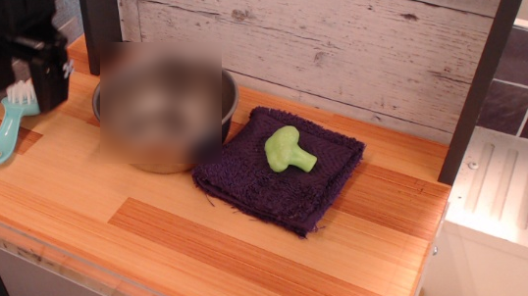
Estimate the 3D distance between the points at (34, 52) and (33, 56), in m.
0.005
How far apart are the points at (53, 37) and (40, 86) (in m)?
0.039
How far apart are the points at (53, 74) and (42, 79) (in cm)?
1.0
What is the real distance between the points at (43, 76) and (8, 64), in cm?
7.2
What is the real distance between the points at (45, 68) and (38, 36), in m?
0.022
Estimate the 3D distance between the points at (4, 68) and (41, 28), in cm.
7.1
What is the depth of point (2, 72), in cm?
48.7
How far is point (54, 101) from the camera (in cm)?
47.0
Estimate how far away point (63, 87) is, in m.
0.469
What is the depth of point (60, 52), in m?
0.429
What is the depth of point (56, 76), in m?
0.447
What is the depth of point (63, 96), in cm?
47.5
